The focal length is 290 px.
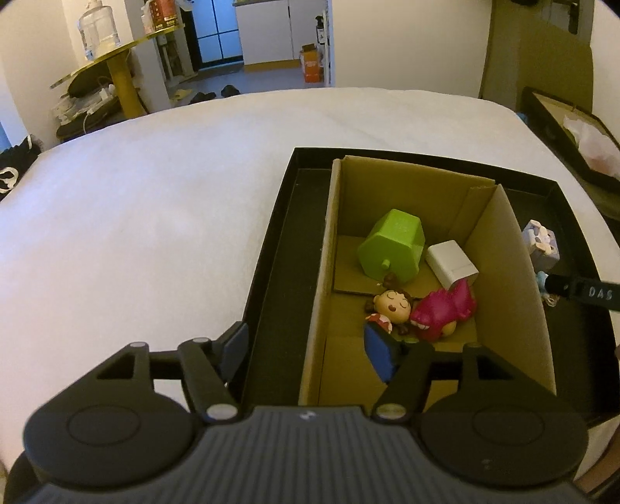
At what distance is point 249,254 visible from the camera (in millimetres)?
310

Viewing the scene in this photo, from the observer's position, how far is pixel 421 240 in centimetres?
25.1

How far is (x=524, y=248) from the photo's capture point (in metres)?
0.170

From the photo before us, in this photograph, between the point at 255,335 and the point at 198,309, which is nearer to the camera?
the point at 255,335

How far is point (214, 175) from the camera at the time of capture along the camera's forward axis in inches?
16.41

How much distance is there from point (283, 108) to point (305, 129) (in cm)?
12.5

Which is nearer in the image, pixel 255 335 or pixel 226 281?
pixel 255 335

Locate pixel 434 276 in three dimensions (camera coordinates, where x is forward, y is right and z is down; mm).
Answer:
(261, 124, 19)

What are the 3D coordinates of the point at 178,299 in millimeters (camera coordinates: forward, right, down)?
(279, -135, 45)

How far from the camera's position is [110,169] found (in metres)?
0.494

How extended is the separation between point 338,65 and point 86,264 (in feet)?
5.175

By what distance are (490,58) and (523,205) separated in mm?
1563

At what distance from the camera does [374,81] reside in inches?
55.95

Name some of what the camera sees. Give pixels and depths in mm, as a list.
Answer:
- pink dinosaur (446, 308): 211 mm
- green hexagonal block (391, 244): 229 mm
- yellow side table (116, 66): 711 mm
- white block (452, 262): 248 mm
- black tray (271, 271): 288 mm
- cardboard box (504, 271): 195 mm

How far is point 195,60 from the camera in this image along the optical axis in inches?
103.85

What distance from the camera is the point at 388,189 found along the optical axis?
0.807 feet

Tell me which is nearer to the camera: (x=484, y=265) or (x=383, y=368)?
(x=383, y=368)

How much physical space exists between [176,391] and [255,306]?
107 millimetres
